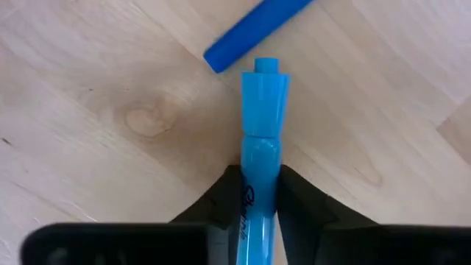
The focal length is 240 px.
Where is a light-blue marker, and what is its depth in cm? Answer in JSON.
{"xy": [262, 126], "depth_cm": 9.2}
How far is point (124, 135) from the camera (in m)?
0.101
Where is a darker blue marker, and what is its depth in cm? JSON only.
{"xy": [257, 29], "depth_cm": 8.8}
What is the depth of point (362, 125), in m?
0.103
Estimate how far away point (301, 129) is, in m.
0.103
